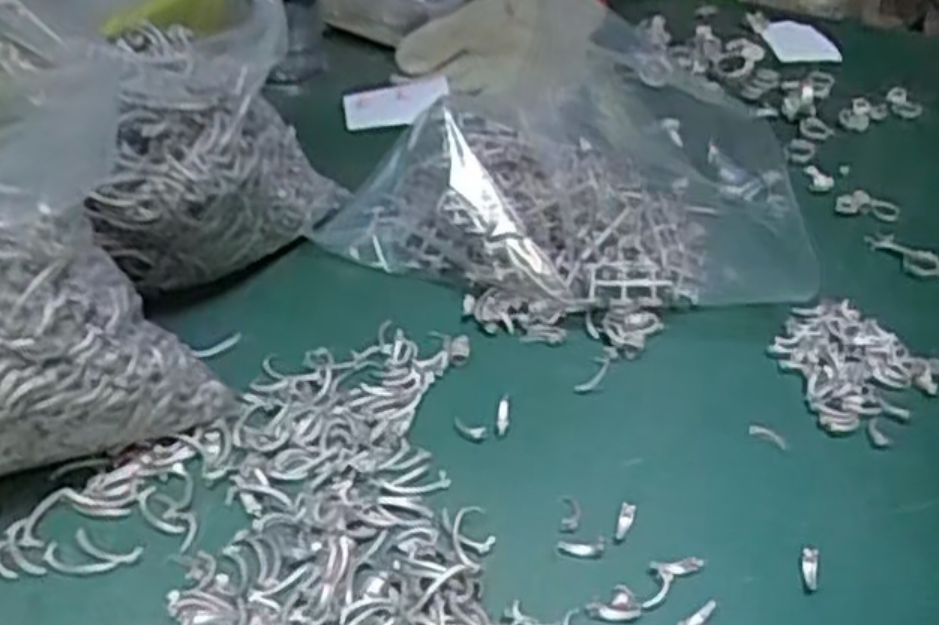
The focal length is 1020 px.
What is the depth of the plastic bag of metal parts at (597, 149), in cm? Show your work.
Opposite edges: (312, 239), (806, 226)
Physical size ≈ 32.6 cm
Size in pixels = √((806 - 312)² + (239 - 226)²) = 494 px
Depth = focal length · physical size / size in pixels = 1020 · 32.6 / 494 = 67.3 cm
